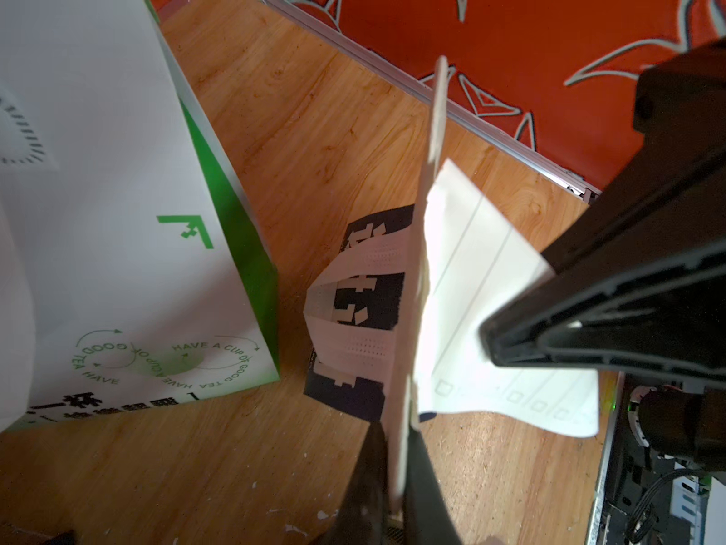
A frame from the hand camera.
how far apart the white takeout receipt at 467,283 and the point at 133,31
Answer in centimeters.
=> 12.4 centimeters
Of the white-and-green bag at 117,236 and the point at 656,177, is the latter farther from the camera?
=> no
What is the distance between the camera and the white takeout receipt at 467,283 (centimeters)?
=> 8.0 centimeters
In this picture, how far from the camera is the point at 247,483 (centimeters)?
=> 28.8 centimeters
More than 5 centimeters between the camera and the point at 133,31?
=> yes
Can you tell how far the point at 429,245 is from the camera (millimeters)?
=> 81 millimeters
